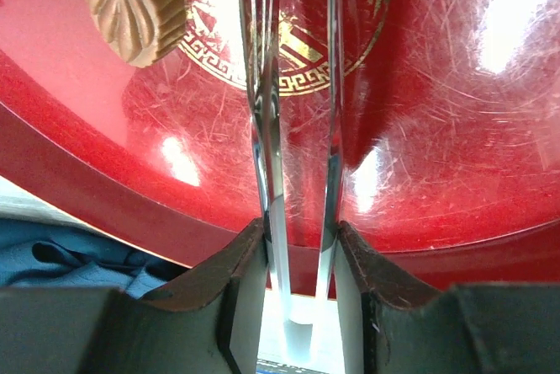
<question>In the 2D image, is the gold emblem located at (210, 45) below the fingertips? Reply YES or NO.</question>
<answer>NO.</answer>
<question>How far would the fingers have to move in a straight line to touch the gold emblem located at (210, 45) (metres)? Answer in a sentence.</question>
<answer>From the fingertips, the distance to the gold emblem located at (210, 45) comes to 0.074 m.</answer>
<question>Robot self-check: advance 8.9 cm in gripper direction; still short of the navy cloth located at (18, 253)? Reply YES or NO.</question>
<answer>NO</answer>
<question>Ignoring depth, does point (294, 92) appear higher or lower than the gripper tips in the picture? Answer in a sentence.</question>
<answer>Point (294, 92) is higher in the picture.</answer>
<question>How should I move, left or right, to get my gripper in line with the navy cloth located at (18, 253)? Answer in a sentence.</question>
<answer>The lateral correction needed for the navy cloth located at (18, 253) is to the left.</answer>
